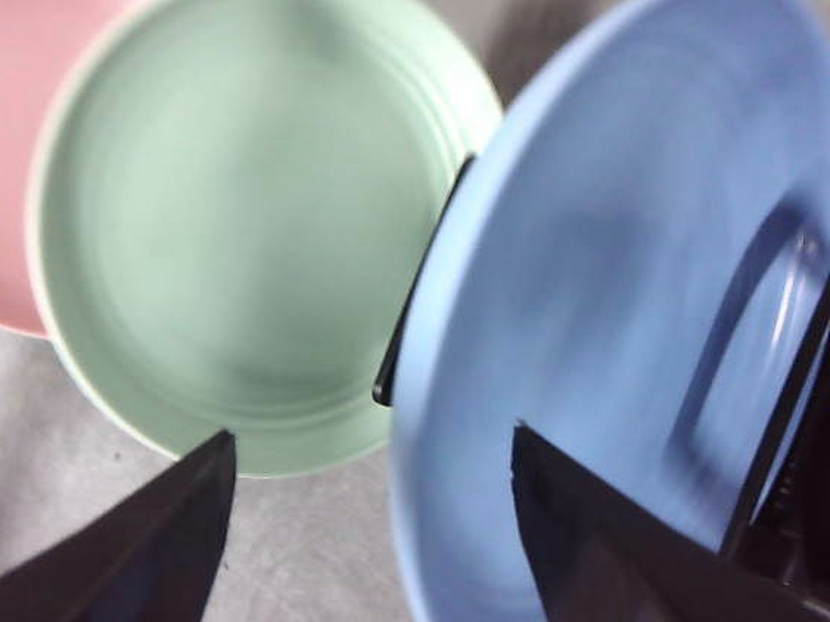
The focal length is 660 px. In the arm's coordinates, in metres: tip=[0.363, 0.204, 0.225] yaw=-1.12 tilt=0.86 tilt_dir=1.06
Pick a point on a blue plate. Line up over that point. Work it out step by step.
Blue plate: pixel (596, 308)
Spot straight below the gripper: (424, 456)
Error right in the image ≈ 0.023 m
Error up in the image ≈ 0.043 m
Image right, in the arm's axes = (cos(yaw), sin(yaw)) = (cos(-1.12), sin(-1.12)) = (0.436, -0.900)
Image up, in the arm's axes = (-sin(yaw), cos(yaw)) = (0.900, 0.436)
Move = error right × image right + error up × image up = 0.023 × (0.436, -0.900) + 0.043 × (0.900, 0.436) = (0.049, -0.002) m
New position = tip + move = (0.363, 0.204) + (0.049, -0.002) = (0.412, 0.202) m
Length of the move = √(0.049² + (-0.002)²) = 0.049 m
Lined up before moving (within 0.02 m)? 0.049 ≥ 0.02, so no
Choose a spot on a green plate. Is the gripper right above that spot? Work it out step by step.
Green plate: pixel (255, 221)
Spot straight below the gripper: (424, 456)
Error right in the image ≈ -0.102 m
Error up in the image ≈ 0.095 m
Image right, in the arm's axes = (cos(yaw), sin(yaw)) = (cos(-1.12), sin(-1.12)) = (0.436, -0.900)
Image up, in the arm's axes = (-sin(yaw), cos(yaw)) = (0.900, 0.436)
Move = error right × image right + error up × image up = -0.102 × (0.436, -0.900) + 0.095 × (0.900, 0.436) = (0.041, 0.133) m
New position = tip + move = (0.363, 0.204) + (0.041, 0.133) = (0.404, 0.337) m
Length of the move = √(0.041² + 0.133²) = 0.139 m
Lined up (within 0.02 m)? 0.139 ≥ 0.02, so no
